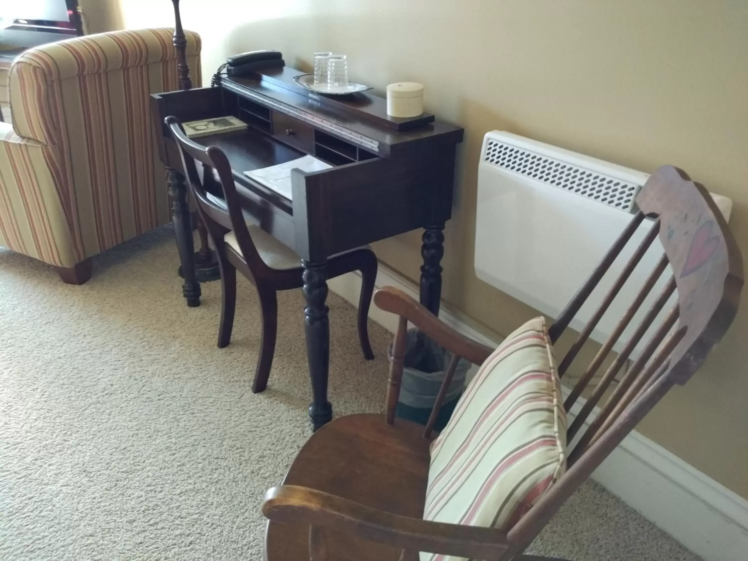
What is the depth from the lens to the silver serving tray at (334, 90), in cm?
183.6
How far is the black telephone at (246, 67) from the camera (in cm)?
212.7
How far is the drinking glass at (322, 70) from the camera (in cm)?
187.4
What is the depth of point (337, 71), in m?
1.85
